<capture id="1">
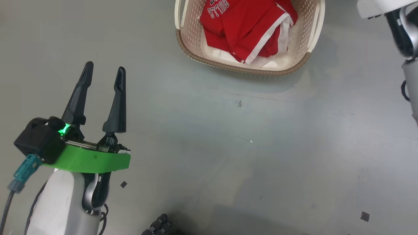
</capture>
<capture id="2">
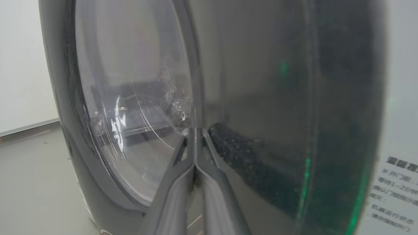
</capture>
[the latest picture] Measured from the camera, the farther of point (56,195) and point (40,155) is point (40,155).
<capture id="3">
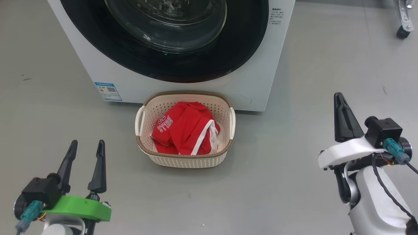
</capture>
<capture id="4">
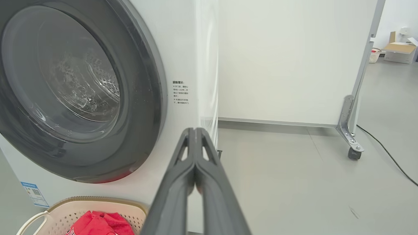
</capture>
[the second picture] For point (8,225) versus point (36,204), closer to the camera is point (8,225).
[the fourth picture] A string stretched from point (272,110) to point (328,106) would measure 251 millimeters.
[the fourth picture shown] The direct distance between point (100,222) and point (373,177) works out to 950 millimeters.
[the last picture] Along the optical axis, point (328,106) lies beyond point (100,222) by 553 millimeters.
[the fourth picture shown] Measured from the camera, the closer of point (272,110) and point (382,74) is point (272,110).
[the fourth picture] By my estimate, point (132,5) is 321 millimeters from the camera.
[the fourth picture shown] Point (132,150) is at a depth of 399 millimeters.
